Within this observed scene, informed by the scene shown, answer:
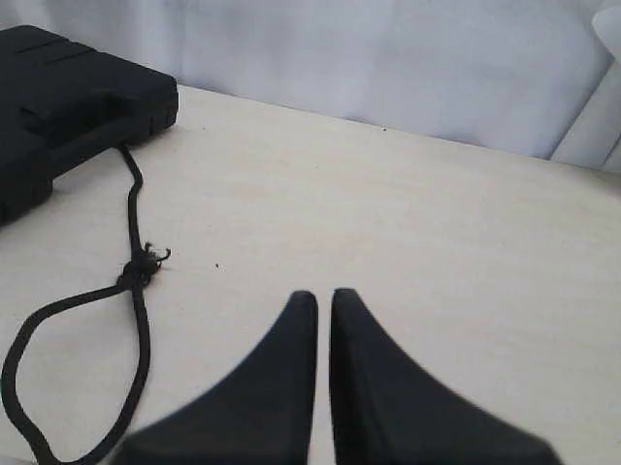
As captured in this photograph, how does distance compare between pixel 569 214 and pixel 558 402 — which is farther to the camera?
pixel 569 214

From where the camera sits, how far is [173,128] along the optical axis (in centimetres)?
58.0

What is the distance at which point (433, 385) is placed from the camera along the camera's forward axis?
0.245 feet

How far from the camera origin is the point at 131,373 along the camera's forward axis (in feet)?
0.998

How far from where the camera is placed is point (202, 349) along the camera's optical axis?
1.083 ft

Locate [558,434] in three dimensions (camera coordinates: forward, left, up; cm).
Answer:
(33.7, -17.4, -15.5)

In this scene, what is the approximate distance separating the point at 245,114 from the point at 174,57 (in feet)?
0.428

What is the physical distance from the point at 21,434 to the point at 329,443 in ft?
0.566

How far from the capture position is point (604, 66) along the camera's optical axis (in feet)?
2.182

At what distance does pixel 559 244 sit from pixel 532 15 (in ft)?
0.994

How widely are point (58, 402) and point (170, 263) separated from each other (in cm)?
13.5

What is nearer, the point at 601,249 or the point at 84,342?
the point at 84,342

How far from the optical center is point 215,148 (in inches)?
22.20

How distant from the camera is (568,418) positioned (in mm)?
350

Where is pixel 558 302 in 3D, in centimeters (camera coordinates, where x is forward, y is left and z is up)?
(46.0, -23.7, -8.6)

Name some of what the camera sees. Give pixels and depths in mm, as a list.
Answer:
- knot [142,268]: 375 mm

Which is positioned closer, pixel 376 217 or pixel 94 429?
pixel 94 429

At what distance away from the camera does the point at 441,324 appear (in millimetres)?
402
